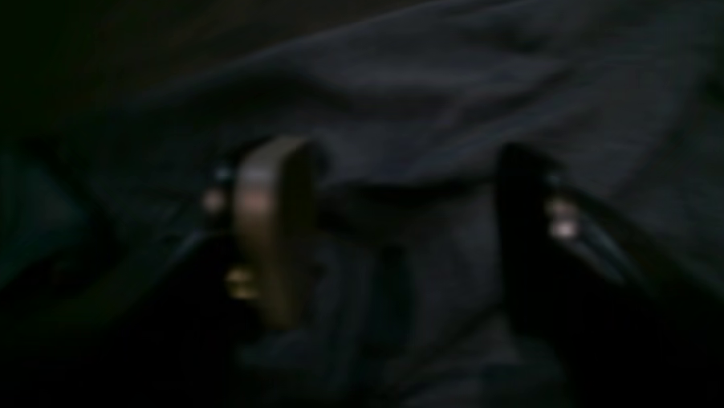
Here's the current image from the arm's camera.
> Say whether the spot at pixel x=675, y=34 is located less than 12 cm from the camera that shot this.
no
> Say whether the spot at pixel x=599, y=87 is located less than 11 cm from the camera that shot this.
no
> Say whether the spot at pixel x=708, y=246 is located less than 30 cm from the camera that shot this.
yes
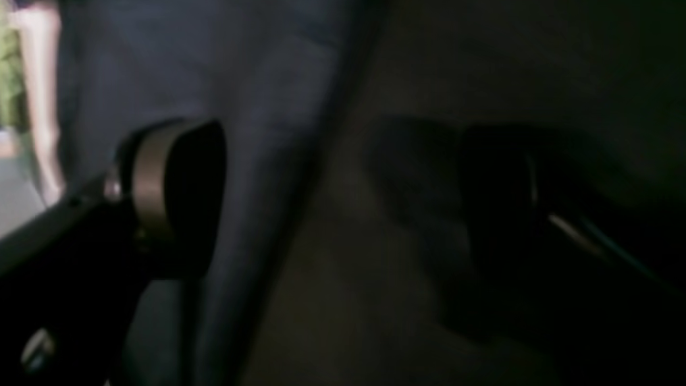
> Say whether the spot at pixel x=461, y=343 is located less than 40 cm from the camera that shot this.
yes
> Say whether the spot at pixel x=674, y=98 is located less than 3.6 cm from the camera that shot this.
no
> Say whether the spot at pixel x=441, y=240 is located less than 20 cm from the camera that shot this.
yes
